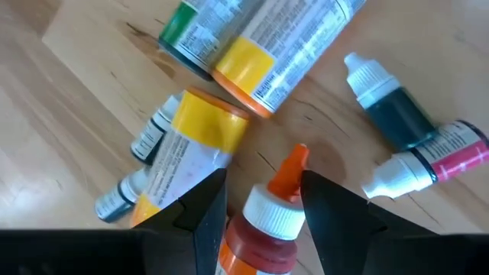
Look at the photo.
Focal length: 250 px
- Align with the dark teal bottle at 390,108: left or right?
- Right, no doubt.
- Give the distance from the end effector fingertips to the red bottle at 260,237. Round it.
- The fingertips are 2 cm from the red bottle at 260,237.
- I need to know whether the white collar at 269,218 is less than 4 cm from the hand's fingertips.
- yes
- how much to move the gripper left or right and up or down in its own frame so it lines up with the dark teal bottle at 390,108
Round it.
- Aligning the claw with the dark teal bottle at 390,108 in the tool frame takes 5 cm to the right and 3 cm up.
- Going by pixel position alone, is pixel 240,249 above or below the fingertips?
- In the photo, pixel 240,249 is below the fingertips.
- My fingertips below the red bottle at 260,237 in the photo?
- No.
